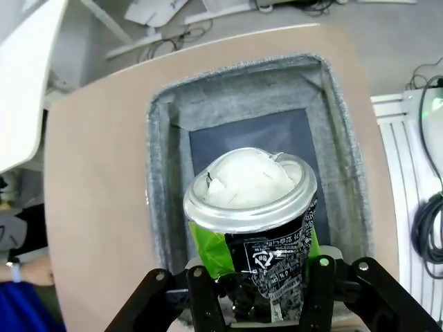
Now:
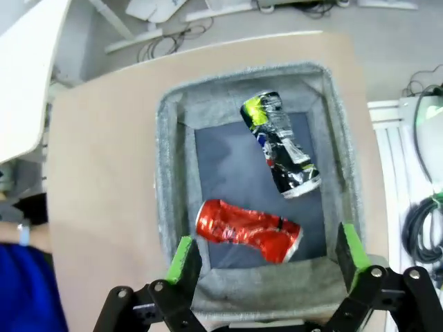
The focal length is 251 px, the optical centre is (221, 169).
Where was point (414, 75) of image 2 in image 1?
[417, 69]
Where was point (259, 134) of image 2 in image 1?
moved
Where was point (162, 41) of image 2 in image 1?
[161, 45]
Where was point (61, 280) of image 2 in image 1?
[61, 289]
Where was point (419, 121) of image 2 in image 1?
[424, 114]
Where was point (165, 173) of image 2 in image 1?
[157, 178]
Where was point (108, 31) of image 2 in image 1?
[107, 37]
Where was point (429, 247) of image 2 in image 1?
[440, 246]
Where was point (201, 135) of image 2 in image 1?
[195, 138]
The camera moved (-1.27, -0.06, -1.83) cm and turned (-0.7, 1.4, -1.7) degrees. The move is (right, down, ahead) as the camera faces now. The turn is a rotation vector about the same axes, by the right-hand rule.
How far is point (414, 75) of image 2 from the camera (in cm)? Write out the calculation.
Match in image 1: (417, 69)
Lens distortion: too large to triangulate
Estimated depth ≈ 99.8 cm
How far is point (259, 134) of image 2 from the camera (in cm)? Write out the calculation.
Match in image 1: it moved, so can't triangulate
Estimated depth ≈ 29.6 cm
